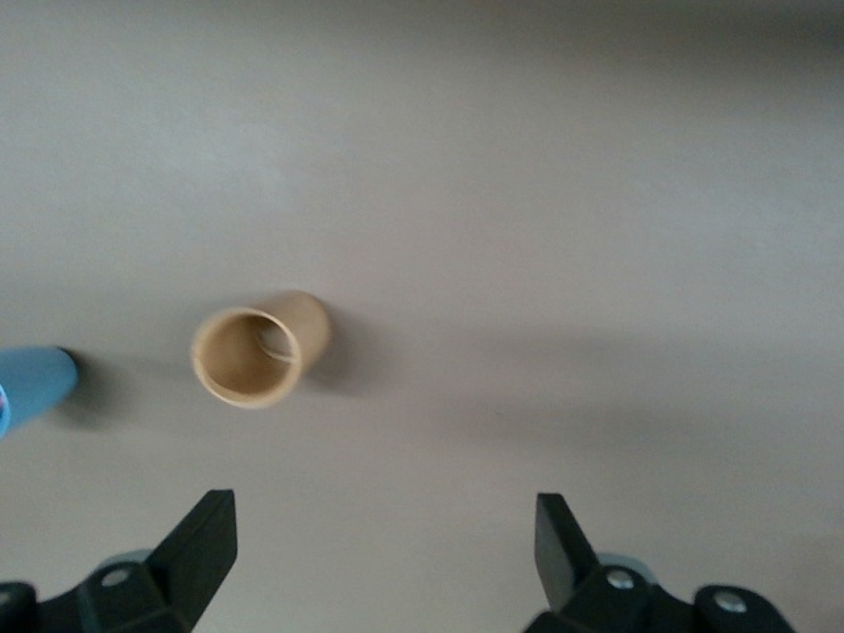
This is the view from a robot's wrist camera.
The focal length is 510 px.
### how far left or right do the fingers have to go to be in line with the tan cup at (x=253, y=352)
14.9 centimeters left

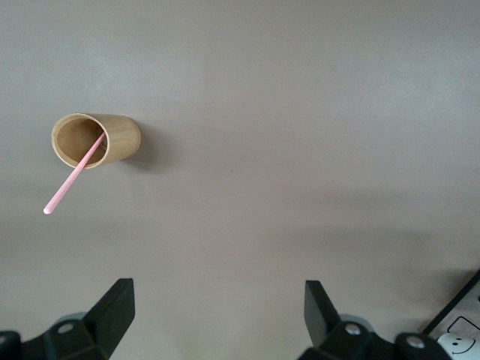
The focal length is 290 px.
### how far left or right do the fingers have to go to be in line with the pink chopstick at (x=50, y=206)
22.0 centimeters left

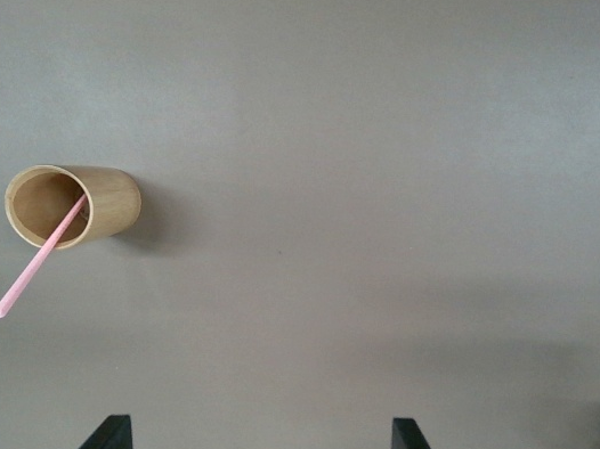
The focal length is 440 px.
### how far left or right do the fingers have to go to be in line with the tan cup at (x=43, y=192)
24.8 centimeters left

